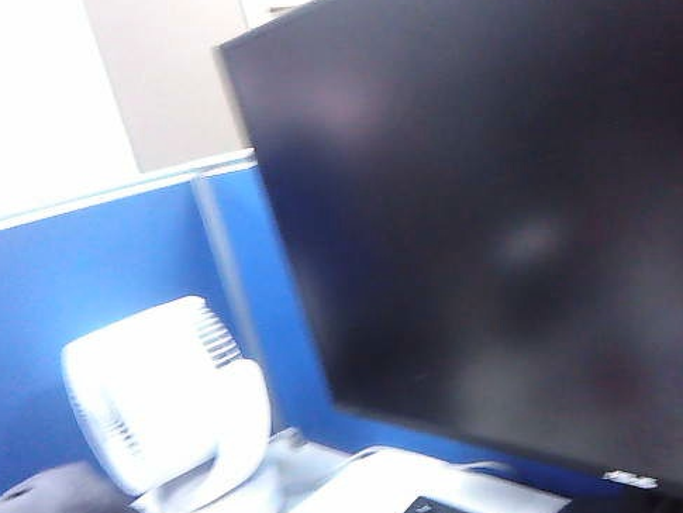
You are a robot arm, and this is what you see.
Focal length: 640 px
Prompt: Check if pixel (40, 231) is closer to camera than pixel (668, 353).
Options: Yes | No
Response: No

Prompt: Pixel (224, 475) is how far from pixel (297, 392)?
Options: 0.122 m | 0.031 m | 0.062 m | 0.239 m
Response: 0.239 m

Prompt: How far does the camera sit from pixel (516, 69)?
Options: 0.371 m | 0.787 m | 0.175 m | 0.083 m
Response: 0.371 m

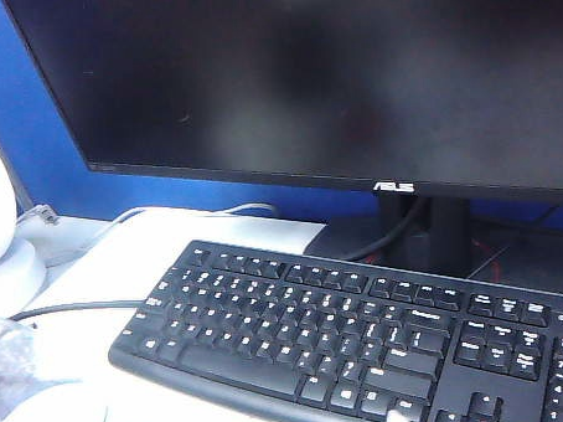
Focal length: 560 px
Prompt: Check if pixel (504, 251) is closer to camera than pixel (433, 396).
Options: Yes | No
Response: No

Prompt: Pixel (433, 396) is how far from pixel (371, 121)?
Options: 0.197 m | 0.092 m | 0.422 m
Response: 0.197 m

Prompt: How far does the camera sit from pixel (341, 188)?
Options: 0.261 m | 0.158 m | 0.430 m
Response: 0.430 m

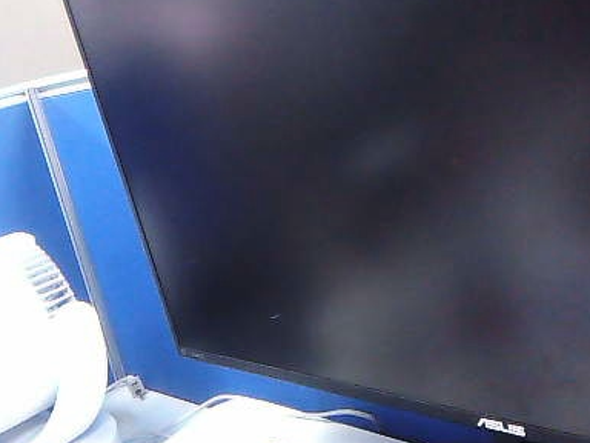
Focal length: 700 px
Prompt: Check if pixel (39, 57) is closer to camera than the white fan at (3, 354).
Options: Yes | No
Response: No

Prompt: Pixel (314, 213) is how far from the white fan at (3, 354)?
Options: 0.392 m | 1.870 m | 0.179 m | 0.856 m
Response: 0.392 m

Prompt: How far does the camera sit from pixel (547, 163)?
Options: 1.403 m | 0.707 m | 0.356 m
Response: 0.356 m

